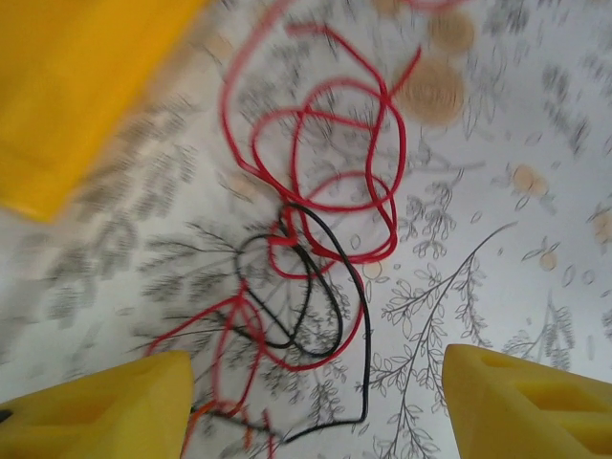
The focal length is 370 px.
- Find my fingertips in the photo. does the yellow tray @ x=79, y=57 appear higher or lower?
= higher
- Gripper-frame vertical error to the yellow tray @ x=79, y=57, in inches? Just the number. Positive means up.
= 2.8
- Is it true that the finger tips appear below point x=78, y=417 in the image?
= no
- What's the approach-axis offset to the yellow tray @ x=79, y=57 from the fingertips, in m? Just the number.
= 0.063
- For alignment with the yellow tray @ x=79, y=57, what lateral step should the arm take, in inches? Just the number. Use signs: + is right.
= -3.0
